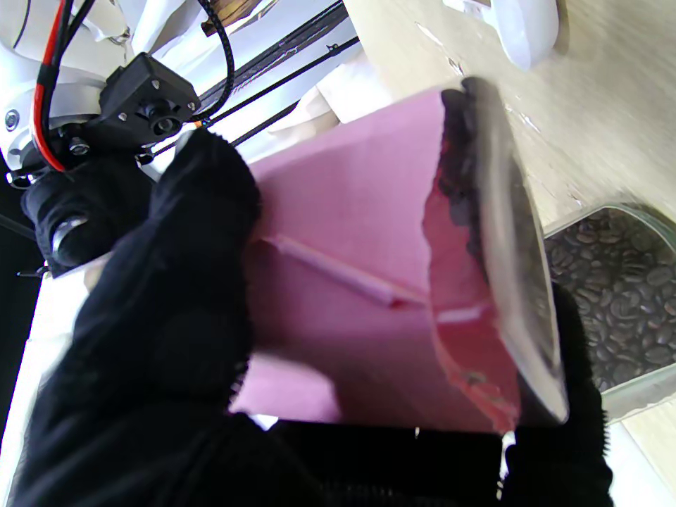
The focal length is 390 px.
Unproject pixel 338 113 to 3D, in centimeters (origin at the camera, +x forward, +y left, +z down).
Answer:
(106.8, -0.2, -38.6)

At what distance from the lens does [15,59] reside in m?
0.214

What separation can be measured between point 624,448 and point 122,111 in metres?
0.593

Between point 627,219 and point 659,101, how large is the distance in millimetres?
65

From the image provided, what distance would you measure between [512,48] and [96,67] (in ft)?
0.770

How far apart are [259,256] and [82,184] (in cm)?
17.1

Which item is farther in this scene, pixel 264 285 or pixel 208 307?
pixel 264 285

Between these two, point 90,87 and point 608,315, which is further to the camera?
point 90,87

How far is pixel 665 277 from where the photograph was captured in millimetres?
181

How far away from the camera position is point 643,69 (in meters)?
0.163

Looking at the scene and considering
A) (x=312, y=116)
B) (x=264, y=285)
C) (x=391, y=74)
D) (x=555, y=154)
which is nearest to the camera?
(x=264, y=285)

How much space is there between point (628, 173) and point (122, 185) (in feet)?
0.925

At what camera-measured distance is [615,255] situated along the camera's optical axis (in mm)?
194

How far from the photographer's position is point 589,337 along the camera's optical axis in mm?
187

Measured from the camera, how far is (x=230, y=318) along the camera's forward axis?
0.063 meters

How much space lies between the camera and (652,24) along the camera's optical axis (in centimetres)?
14.6

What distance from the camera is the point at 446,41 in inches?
15.64

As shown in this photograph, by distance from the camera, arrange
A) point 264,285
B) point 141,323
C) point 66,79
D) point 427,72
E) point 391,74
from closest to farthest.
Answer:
point 141,323
point 264,285
point 66,79
point 427,72
point 391,74

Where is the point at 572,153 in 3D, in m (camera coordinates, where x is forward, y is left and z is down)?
(0.258, -0.162, -0.068)

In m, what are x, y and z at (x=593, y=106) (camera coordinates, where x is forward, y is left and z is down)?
(0.211, -0.144, -0.083)

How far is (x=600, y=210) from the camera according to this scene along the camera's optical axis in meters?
0.214

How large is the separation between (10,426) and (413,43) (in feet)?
4.159
